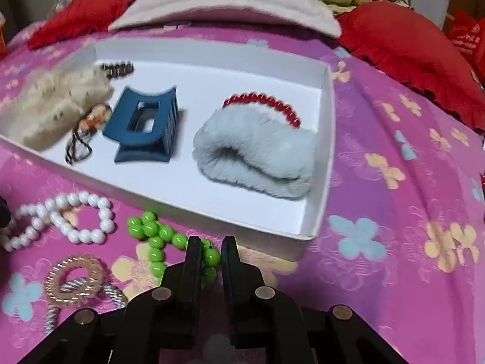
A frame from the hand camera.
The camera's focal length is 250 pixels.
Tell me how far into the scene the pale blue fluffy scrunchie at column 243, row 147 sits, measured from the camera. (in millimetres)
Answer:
146 millimetres, roughly.
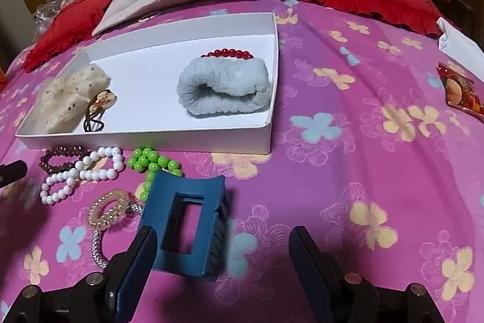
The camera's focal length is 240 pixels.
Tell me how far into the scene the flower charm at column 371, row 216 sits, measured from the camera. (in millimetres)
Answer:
132 millimetres, roughly.
